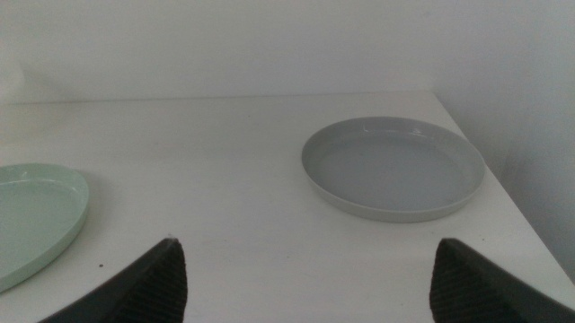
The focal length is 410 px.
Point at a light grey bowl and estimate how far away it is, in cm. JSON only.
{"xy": [393, 166], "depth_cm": 43.8}
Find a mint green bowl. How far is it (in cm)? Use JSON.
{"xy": [31, 220], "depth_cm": 37.7}
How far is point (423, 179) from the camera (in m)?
0.416
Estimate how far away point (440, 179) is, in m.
0.415
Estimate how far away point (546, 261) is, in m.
0.320
